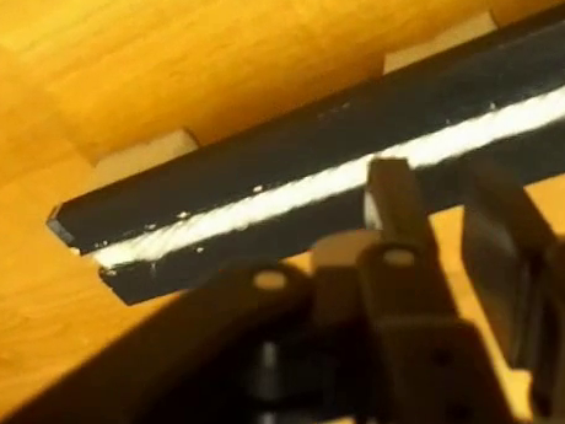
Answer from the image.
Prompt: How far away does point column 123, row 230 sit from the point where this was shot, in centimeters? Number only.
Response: 44.6

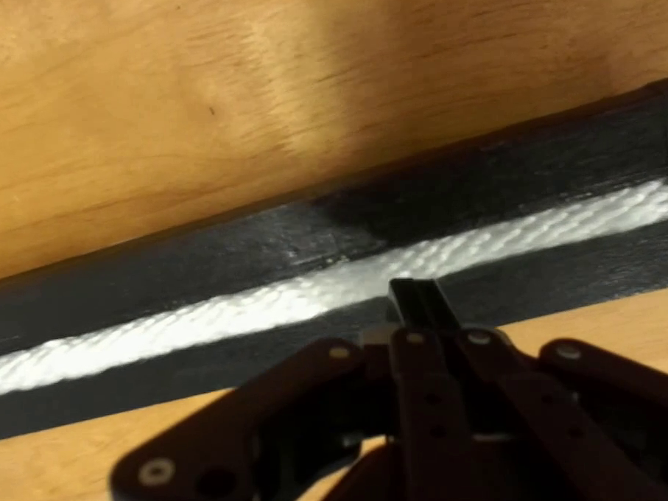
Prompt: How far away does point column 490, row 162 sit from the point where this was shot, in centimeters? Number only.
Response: 17.1

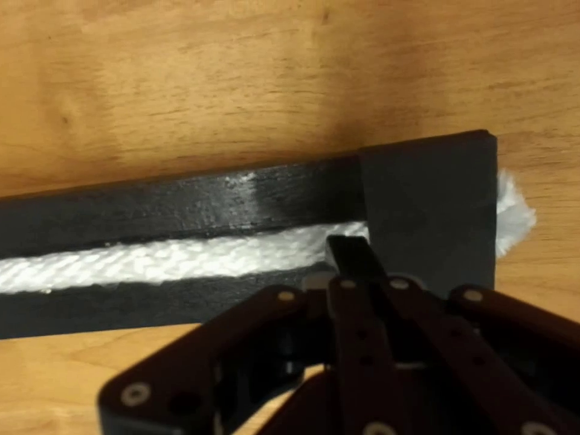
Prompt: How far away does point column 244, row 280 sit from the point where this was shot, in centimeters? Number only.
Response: 18.6

